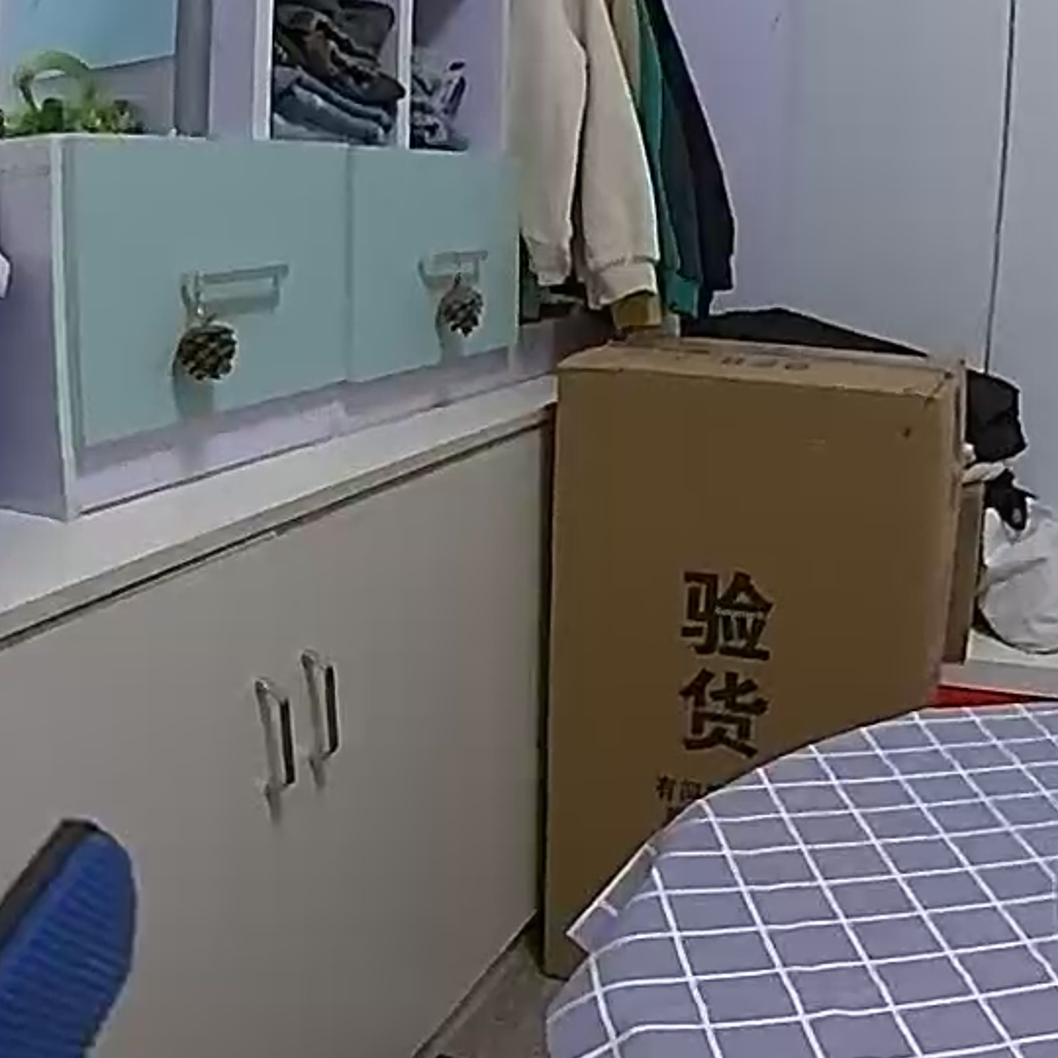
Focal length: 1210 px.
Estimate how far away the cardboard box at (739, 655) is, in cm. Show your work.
Physical size ≈ 46.3 cm
Endpoints: (550, 651), (941, 661)
Apparent size = √((941 − 550)² + (661 − 651)²) = 391 px
Distance from the camera = focal length × physical size ÷ apparent size = 1210 × 46.3 ÷ 391 = 143.3 cm
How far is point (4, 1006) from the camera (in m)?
0.082
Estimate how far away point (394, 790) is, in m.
1.171
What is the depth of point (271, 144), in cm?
102.9
